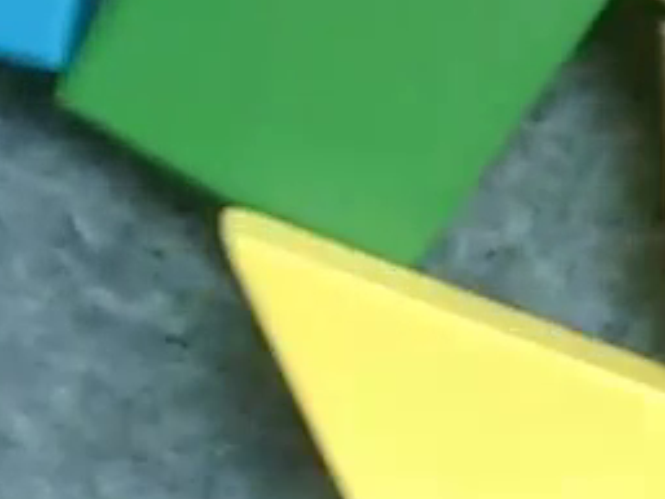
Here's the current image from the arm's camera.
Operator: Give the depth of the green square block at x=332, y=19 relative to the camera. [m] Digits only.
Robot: 0.100
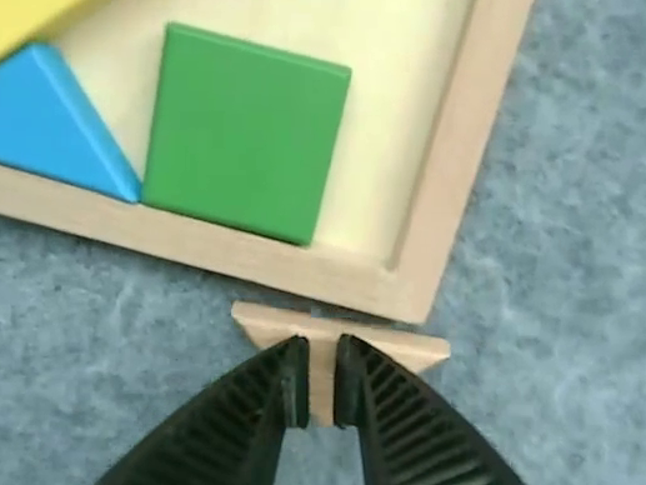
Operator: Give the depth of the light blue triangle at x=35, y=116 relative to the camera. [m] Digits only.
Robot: 0.110
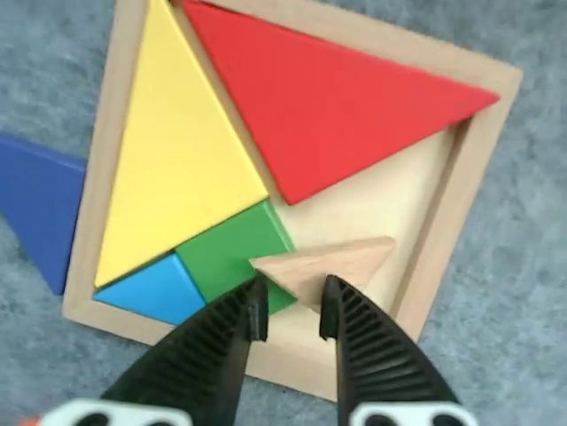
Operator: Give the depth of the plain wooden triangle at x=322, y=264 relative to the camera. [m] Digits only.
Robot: 0.124
